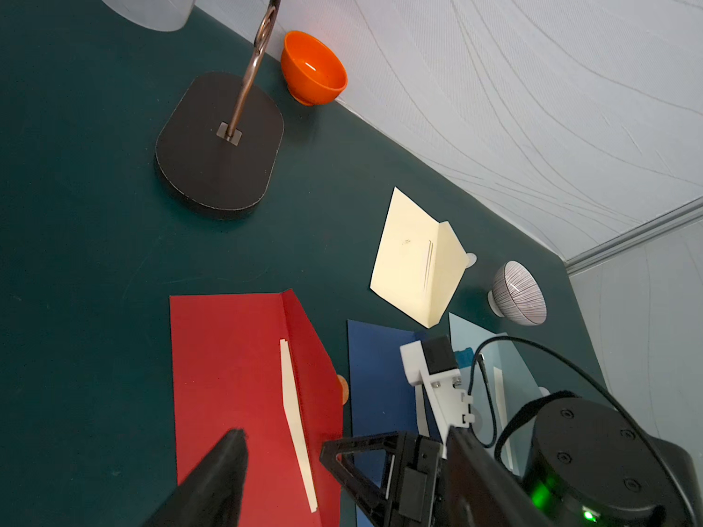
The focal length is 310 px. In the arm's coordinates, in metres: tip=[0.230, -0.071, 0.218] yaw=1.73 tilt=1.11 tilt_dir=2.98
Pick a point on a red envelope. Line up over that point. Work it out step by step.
Red envelope: at (228, 330)
Spot straight below the gripper: (205, 465)
Error right in the picture ~ -0.003 m
Error up in the picture ~ 0.105 m
Picture right, in the arm's axes = (cos(yaw), sin(yaw)) = (cos(1.73), sin(1.73)) = (-0.159, 0.987)
Picture up, in the arm's axes = (-sin(yaw), cos(yaw)) = (-0.987, -0.159)
Move = error right * picture right + error up * picture up = -0.003 * (-0.159, 0.987) + 0.105 * (-0.987, -0.159) = (-0.103, -0.020) m
Target = tip + move = (0.230, -0.071) + (-0.103, -0.020) = (0.127, -0.091) m
Length of the move = sqrt((-0.103)**2 + (-0.020)**2) = 0.105 m
Lined up already (within 0.02 m)? 0.105 >= 0.02, so no
